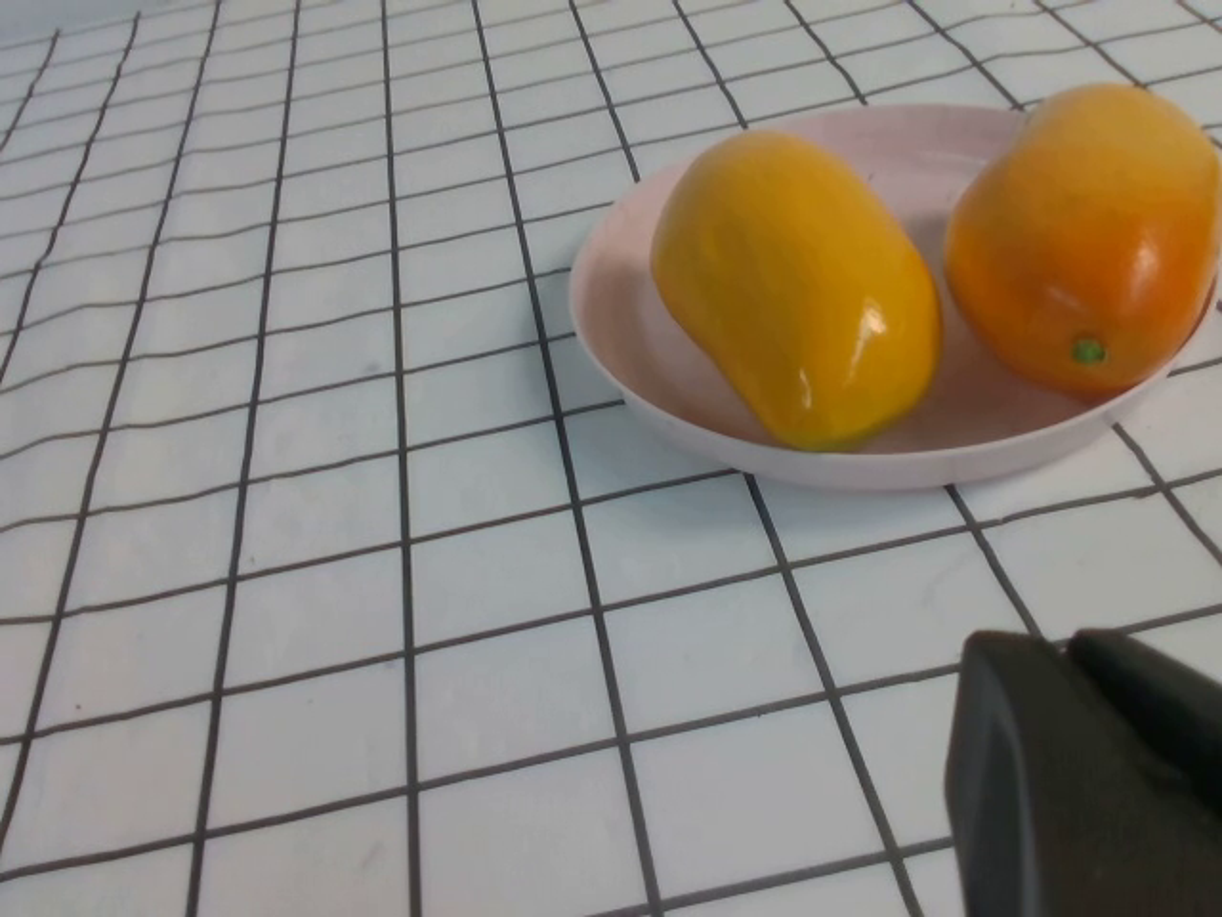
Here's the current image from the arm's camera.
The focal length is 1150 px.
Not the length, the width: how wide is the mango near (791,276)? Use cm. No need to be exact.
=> 6 centimetres
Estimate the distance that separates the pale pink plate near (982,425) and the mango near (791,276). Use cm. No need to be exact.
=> 7 centimetres
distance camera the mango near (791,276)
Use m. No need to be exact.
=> 0.29 metres
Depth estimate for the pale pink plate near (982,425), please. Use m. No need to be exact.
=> 0.31 metres
